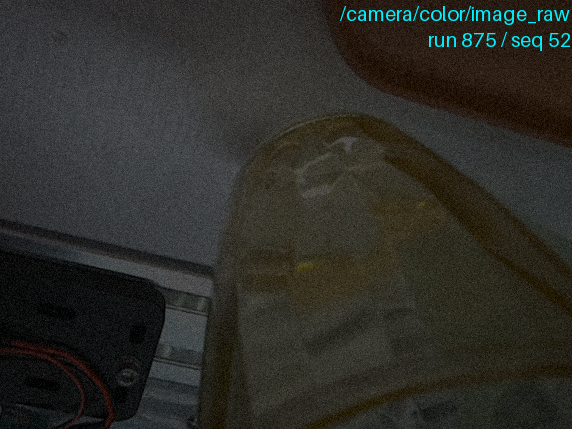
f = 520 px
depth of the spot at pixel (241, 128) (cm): 19.3
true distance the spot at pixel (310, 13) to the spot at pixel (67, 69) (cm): 8.6
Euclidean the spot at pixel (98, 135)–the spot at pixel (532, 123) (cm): 15.7
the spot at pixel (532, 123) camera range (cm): 20.3
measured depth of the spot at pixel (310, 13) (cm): 17.6
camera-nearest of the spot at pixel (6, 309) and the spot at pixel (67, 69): spot at pixel (67, 69)
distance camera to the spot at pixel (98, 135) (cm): 18.3
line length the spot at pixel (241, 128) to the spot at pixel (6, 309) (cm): 11.7
